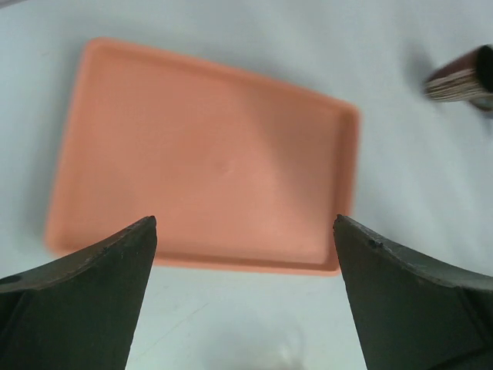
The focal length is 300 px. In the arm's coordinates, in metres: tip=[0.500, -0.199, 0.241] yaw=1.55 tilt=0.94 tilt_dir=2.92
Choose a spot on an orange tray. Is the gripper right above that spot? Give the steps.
Orange tray: at (239, 157)
Going straight down, the gripper lands at: (197, 205)
Gap right in the image ≈ 0.050 m
Gap up in the image ≈ 0.057 m
Image right, in the arm's axes = (cos(yaw), sin(yaw)) = (cos(1.55), sin(1.55)) = (0.021, 1.000)
Image up, in the arm's axes = (-sin(yaw), cos(yaw)) = (-1.000, 0.021)
Move = gap right × image right + gap up × image up = 0.050 × (0.021, 1.000) + 0.057 × (-1.000, 0.021) = (-0.056, 0.051) m
Goal = tip + move = (0.500, -0.199) + (-0.056, 0.051) = (0.444, -0.148) m
Length of the move = √((-0.056)² + 0.051²) = 0.076 m
Lined up (within 0.02 m)? 0.076 ≥ 0.02, so no
